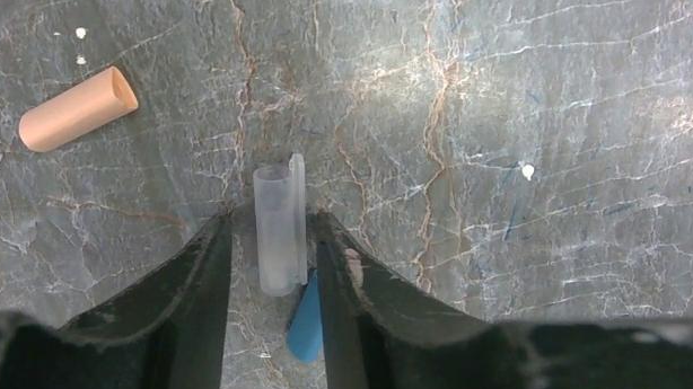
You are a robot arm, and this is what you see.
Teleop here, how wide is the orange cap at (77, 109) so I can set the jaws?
0.5 inches.

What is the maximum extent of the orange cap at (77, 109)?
1.3 inches.

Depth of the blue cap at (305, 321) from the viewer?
6.2 inches.

